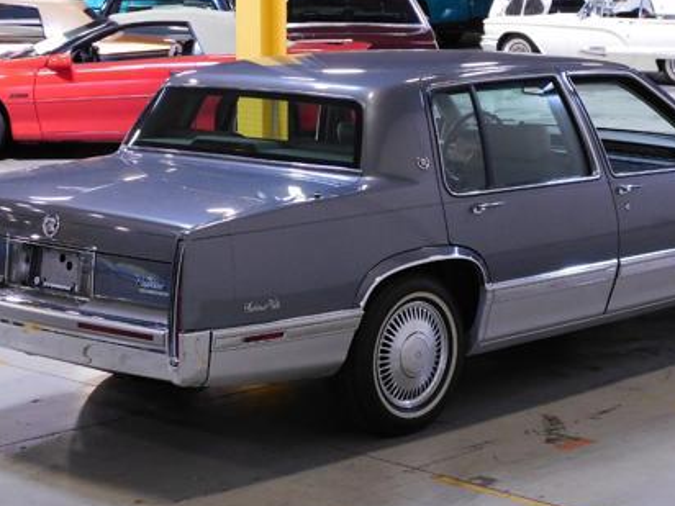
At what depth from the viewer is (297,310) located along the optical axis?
5759 millimetres

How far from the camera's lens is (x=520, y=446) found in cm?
617

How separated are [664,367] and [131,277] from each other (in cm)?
281

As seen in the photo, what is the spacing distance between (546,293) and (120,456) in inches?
74.8

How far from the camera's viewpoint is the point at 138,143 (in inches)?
275

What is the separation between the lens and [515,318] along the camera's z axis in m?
6.54

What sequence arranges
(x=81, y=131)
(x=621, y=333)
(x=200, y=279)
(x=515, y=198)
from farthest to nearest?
(x=81, y=131) → (x=621, y=333) → (x=515, y=198) → (x=200, y=279)

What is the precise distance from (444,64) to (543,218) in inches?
31.6

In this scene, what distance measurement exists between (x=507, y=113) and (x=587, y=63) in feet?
2.43

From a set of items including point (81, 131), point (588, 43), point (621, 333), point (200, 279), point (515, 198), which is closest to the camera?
point (200, 279)

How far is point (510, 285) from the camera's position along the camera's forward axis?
21.2 feet

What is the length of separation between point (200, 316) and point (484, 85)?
1848mm

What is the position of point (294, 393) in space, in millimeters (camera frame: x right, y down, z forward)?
(-189, 613, 6867)

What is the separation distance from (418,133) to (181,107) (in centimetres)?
120

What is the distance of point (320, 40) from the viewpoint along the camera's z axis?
55.2 feet

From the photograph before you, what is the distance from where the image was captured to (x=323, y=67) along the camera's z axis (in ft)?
22.6

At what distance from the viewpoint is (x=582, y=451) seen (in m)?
6.10

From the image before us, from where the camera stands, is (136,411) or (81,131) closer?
(136,411)

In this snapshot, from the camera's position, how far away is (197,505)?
551 centimetres

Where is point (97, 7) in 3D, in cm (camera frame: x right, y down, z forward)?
(-343, -351, 2268)

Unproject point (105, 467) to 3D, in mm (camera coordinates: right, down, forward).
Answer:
(-866, 803, 5923)

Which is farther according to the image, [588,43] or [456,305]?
[588,43]

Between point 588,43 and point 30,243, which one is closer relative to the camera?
point 30,243
